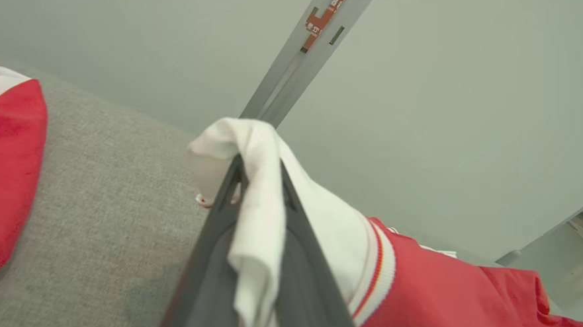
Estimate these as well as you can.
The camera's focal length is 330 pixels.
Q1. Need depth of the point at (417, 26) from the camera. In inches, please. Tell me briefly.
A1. The range from the camera to the point at (417, 26) is 22.9 in.

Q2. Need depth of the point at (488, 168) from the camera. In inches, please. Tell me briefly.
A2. The range from the camera to the point at (488, 168) is 33.4 in.

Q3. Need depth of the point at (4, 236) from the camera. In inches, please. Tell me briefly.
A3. The range from the camera to the point at (4, 236) is 5.2 in.

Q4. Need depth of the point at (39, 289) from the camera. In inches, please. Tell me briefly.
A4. The range from the camera to the point at (39, 289) is 5.5 in.

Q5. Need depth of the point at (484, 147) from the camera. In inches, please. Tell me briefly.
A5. The range from the camera to the point at (484, 147) is 31.5 in.

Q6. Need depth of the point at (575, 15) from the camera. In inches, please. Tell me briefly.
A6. The range from the camera to the point at (575, 15) is 24.5 in.

